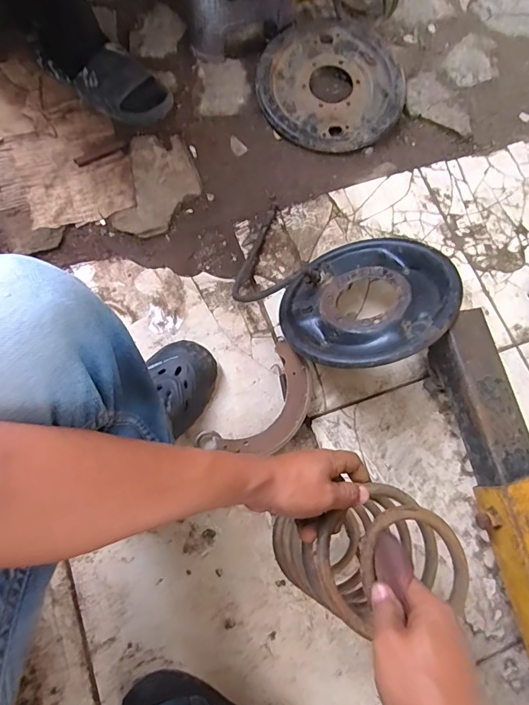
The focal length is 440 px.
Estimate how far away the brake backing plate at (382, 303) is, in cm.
69.1
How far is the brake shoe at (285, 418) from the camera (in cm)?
71.4
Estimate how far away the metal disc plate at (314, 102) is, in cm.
90.8
